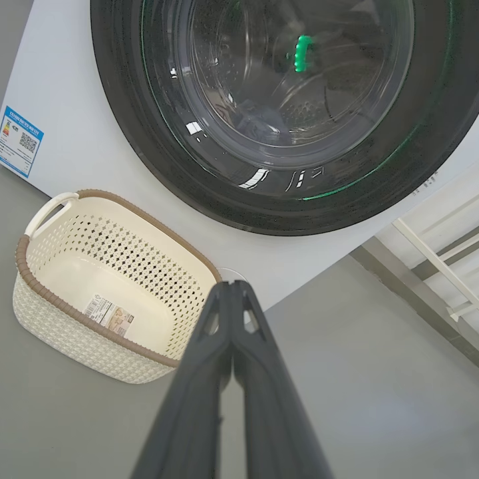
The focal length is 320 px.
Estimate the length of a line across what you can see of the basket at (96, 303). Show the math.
Actual span ≈ 23.3 cm
Edge pixels: (67, 355), (149, 215)
Span in the image = sqrt((149 - 67)^2 + (355 - 215)^2) = 162 px
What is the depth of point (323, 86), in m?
0.43
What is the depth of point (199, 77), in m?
0.44
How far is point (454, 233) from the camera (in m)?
1.42
